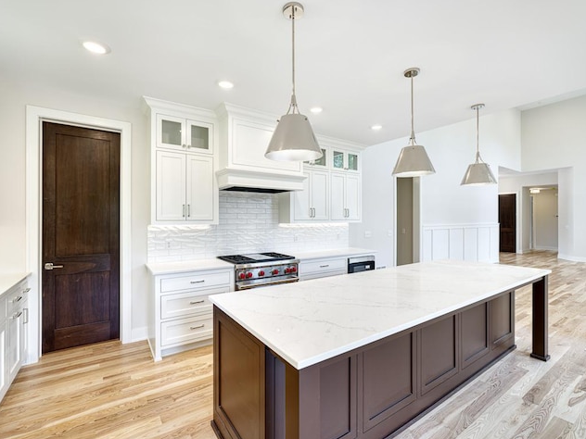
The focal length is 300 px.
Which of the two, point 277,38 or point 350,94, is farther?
point 350,94

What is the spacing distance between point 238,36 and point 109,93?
66.4 inches

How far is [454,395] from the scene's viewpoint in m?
2.23

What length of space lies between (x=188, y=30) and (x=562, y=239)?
1133 cm

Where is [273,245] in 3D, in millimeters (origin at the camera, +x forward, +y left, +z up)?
(4137, 279, -369)

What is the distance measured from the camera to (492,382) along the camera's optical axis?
2397mm

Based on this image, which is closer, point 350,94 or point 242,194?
point 350,94

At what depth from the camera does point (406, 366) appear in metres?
1.90

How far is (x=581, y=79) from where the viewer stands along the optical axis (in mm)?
2673

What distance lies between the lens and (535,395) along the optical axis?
2.24m

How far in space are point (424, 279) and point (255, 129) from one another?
233cm

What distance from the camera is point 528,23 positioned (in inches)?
74.3

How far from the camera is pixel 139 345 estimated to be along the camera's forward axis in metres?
3.18

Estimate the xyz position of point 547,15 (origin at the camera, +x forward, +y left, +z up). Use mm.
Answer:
(1808, -1551, 1246)

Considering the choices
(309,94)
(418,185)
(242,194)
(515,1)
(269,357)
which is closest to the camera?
(269,357)

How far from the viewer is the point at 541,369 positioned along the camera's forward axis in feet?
8.59

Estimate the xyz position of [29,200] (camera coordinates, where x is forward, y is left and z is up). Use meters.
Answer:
(2.77, 2.47, 0.18)

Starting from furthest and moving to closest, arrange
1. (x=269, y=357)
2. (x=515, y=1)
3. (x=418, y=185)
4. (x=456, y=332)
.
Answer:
1. (x=418, y=185)
2. (x=456, y=332)
3. (x=515, y=1)
4. (x=269, y=357)

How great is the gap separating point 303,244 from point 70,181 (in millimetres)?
2916

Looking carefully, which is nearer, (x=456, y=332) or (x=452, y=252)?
(x=456, y=332)

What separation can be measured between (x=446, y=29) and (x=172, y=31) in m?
1.79

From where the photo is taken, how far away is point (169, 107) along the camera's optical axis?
3.10 meters

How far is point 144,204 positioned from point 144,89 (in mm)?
1217
